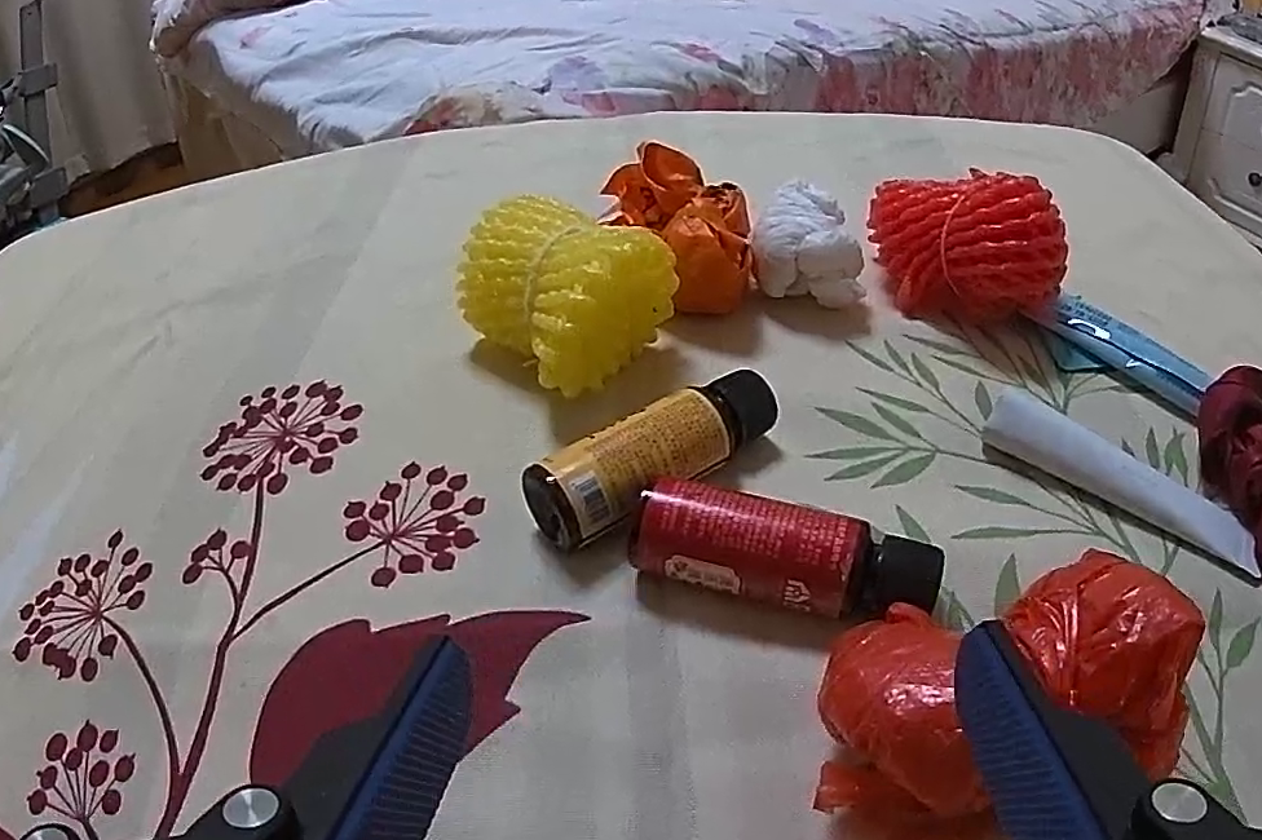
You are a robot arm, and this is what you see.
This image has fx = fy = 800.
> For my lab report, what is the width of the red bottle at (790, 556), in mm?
23 millimeters
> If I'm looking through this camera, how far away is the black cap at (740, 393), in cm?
21.4 centimeters
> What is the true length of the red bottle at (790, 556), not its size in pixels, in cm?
6.9 centimeters
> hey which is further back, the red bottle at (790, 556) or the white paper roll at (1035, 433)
the white paper roll
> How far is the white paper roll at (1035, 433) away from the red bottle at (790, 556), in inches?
3.5 inches
